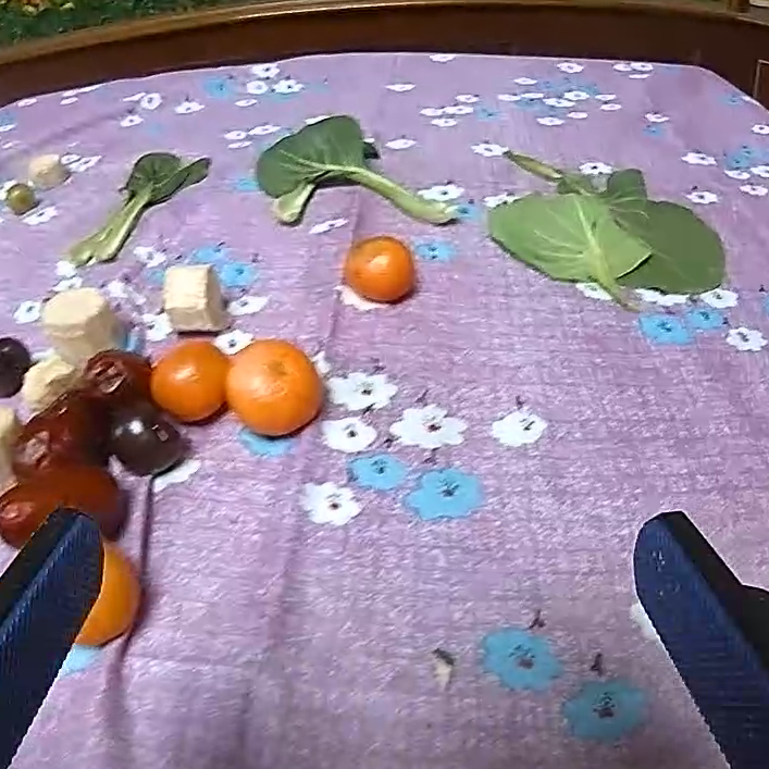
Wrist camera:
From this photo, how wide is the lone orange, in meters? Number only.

0.036

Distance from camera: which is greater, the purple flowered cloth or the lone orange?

lone orange

